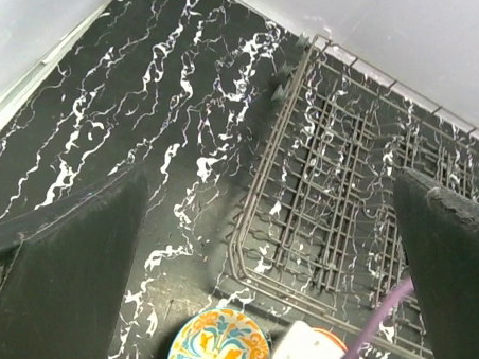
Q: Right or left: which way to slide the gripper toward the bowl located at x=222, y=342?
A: left
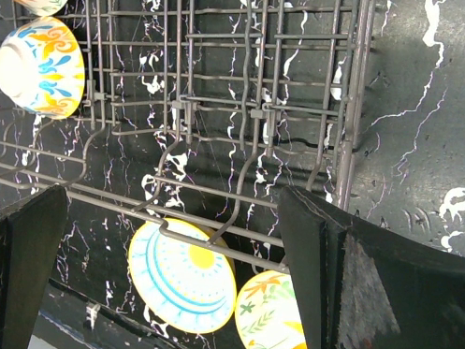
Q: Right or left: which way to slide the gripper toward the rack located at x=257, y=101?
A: right
